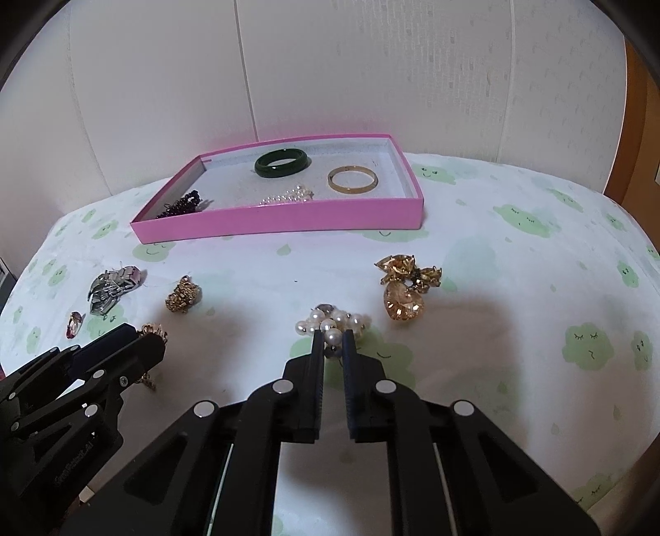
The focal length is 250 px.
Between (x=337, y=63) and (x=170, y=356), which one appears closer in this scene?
(x=170, y=356)

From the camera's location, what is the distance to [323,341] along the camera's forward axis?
0.11 m

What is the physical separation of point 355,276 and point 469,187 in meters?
0.20

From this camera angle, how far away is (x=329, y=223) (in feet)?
0.67

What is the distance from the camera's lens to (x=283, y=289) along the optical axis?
17.1cm

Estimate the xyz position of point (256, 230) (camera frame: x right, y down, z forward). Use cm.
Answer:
(-6.3, -4.0, 21.2)

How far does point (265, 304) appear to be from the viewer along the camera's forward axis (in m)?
0.16

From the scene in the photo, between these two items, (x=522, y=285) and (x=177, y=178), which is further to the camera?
(x=177, y=178)

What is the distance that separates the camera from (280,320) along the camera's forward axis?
6.07 inches

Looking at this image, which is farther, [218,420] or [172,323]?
[172,323]

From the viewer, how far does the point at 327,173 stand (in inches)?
11.27

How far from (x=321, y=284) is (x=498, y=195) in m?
0.24

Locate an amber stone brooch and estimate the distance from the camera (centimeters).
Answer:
(406, 285), 15.9 centimeters

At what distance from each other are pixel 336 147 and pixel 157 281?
28.1 cm

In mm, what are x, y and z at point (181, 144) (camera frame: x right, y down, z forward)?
(-250, -224, 332)

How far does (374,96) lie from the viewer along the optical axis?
0.28 metres

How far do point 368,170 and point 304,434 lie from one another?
0.28 metres

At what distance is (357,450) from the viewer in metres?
0.10
